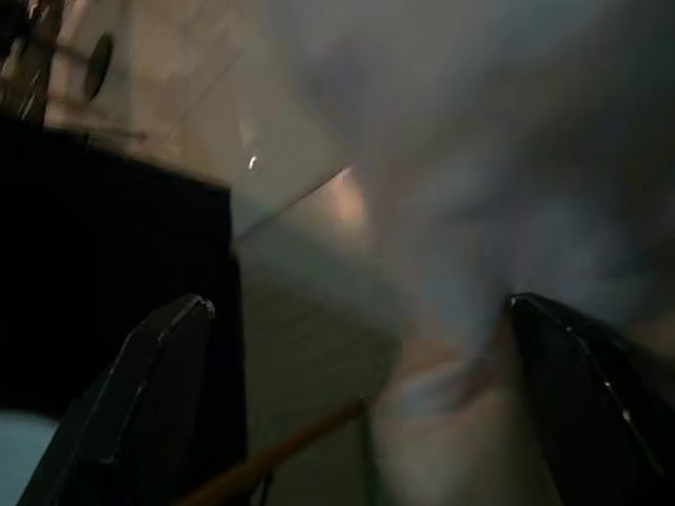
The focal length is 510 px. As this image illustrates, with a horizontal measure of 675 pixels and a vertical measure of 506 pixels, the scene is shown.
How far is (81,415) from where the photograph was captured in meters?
0.071

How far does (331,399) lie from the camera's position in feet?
2.603

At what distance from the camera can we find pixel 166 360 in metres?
0.082

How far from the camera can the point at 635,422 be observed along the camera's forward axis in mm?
70

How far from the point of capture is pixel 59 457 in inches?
2.60

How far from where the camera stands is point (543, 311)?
0.318 feet

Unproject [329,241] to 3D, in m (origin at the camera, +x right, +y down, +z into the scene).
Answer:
(-0.014, -0.019, 0.857)

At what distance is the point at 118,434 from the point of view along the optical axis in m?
0.067

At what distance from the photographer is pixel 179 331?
0.088 m

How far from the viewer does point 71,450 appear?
66 millimetres
